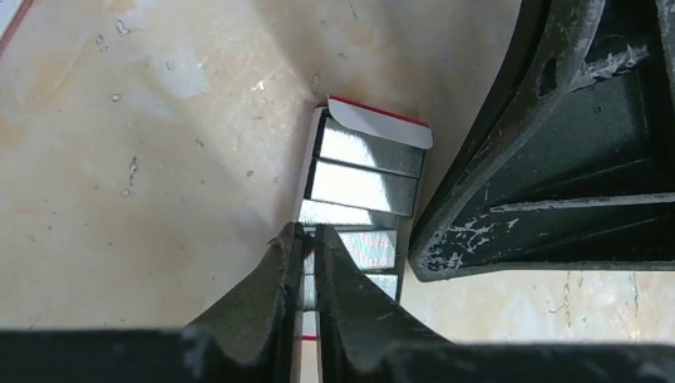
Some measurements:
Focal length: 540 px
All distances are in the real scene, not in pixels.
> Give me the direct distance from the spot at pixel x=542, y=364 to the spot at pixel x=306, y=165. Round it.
0.13 m
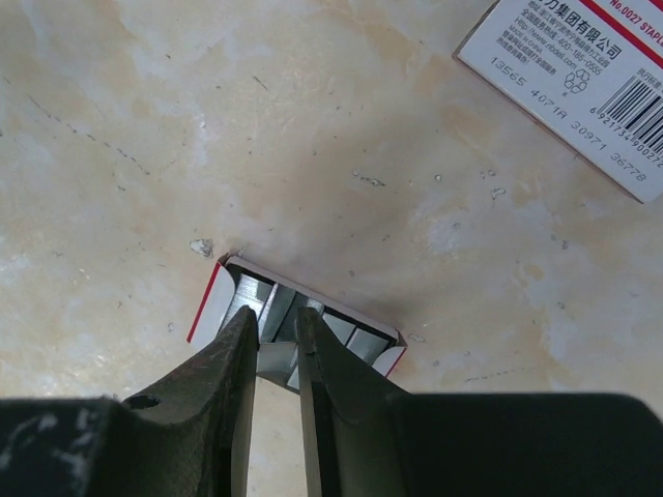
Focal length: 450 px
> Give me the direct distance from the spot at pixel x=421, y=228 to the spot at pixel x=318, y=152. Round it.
0.04 m
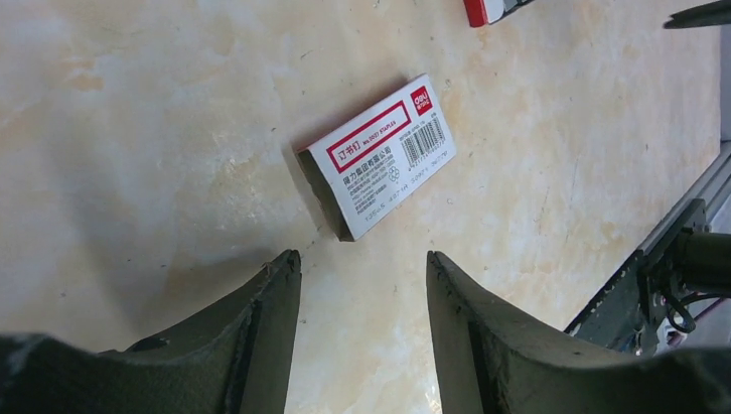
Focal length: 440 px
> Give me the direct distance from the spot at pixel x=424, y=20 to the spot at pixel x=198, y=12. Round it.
0.10 m
